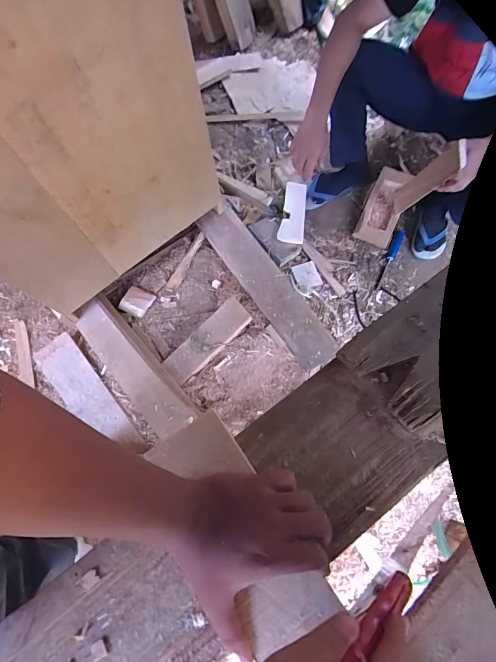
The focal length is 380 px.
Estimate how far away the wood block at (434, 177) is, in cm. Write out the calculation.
Endpoints: (394, 210), (466, 148)
Actual size ~ 29.0 cm
Apparent size = sqrt((466 - 394)**2 + (210 - 148)**2) = 95 px
Distance from the camera = focal length * actual size / apparent size = 380 * 29.0 / 95 = 116.0 cm
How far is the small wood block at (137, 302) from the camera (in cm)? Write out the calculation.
Endpoints: (124, 295), (149, 308)
Actual size ~ 9.2 cm
Apparent size = sqrt((149 - 124)**2 + (308 - 295)**2) = 28 px
Distance from the camera = focal length * actual size / apparent size = 380 * 9.2 / 28 = 124.9 cm
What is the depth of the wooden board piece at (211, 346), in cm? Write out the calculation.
Endpoints: (171, 375), (243, 306)
Actual size ~ 30.3 cm
Apparent size = sqrt((243 - 171)**2 + (375 - 306)**2) = 100 px
Distance from the camera = focal length * actual size / apparent size = 380 * 30.3 / 100 = 115.1 cm
